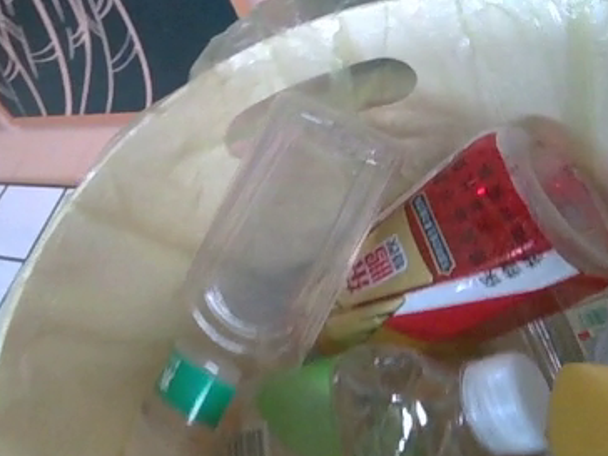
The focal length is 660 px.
Input: In end-effector terms, how much left/right and up/down until the tool tip points at the bin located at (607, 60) (cm)?
Output: 13.8 right, 0.1 up
Input: How far must the end effector move forward until its tips are level with the bin (cm)?
Output: 15.4
Input: can u tell if the bottle located at (266, 274) is left or right of gripper
Output: right
